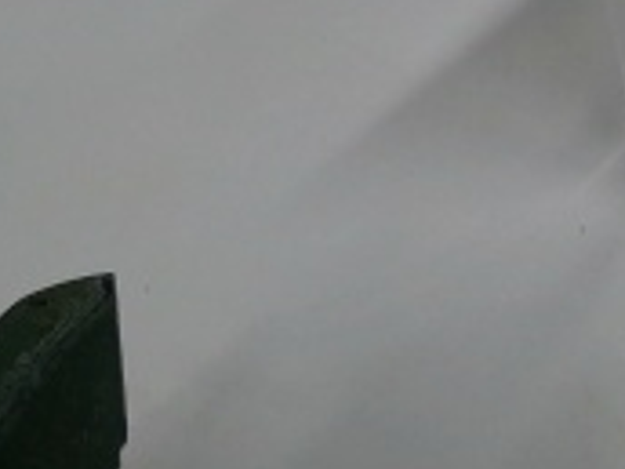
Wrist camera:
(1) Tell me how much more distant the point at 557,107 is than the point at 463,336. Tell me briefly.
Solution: 4.4 cm more distance.
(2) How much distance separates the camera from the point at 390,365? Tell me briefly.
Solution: Roughly 17.2 cm from the viewpoint.
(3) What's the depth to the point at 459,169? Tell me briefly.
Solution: Around 20.8 cm.
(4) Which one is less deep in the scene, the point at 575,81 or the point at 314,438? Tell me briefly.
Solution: It looks like the point at 314,438 is nearer.
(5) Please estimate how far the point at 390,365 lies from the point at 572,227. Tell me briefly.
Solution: approx 5.9 cm
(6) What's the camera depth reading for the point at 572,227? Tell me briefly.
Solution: That's 19.2 cm.
